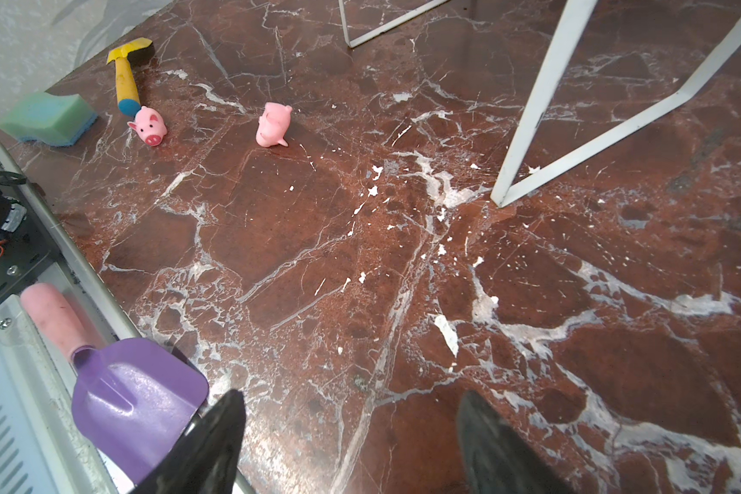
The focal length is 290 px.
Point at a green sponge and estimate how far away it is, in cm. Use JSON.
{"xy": [45, 118], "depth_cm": 38.5}
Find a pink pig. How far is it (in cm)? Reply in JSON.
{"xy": [148, 125], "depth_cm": 35.1}
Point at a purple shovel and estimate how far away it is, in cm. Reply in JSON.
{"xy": [140, 393], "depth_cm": 20.7}
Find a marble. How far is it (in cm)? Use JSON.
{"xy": [293, 260], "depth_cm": 25.8}
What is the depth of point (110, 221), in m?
0.321
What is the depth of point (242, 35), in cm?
45.8
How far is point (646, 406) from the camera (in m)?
0.172
